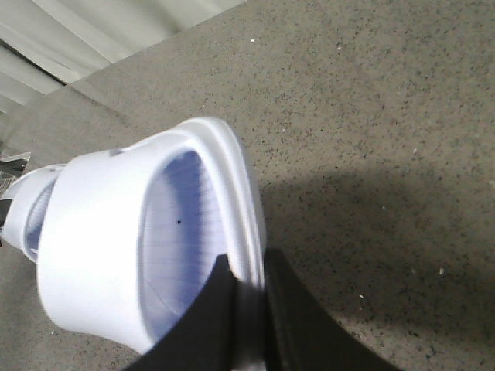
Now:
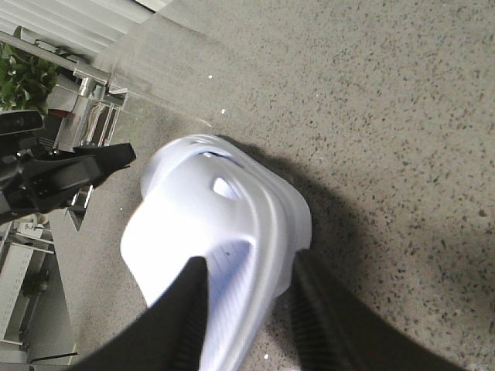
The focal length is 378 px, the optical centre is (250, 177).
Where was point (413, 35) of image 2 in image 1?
[332, 80]
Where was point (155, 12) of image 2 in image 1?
[65, 85]
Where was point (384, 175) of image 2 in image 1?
[328, 162]
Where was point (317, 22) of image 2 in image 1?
[256, 79]
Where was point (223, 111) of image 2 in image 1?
hidden
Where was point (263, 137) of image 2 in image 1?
hidden
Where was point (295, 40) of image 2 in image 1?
[238, 91]
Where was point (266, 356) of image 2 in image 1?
hidden
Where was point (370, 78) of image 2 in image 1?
[307, 107]
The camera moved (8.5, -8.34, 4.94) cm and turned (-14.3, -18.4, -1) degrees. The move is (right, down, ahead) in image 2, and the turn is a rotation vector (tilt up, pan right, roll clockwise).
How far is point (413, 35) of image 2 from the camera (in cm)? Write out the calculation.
In image 1: (332, 80)
Lens distortion: small
Without the rotation = (332, 80) rotated by (14.3, 18.4, 1) degrees = (497, -51)
Parallax in y = -51 - 35 = -86 px
Pixels from centre = -51 - 177 = -228 px
Depth = (focal length * move down - pixels from centre * move ahead) / parallax = (378 * (-8.34) - (-228) * 4.94) / (-86) = (-3152.52 - (-1126.32)) / (-86) = -2026.2 / (-86) = 23.6 cm
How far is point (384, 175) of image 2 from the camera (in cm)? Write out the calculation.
In image 1: (328, 162)
Lens distortion: small
Without the rotation = (328, 162) rotated by (14.3, 18.4, 1) degrees = (478, 58)
Parallax in y = 58 - 175 = -117 px
Pixels from centre = 58 - 177 = -119 px
Depth = (focal length * move down - pixels from centre * move ahead) / parallax = (378 * (-8.34) - (-119) * 4.94) / (-117) = (-3152.52 - (-587.86)) / (-117) = -2564.66 / (-117) = 21.9 cm
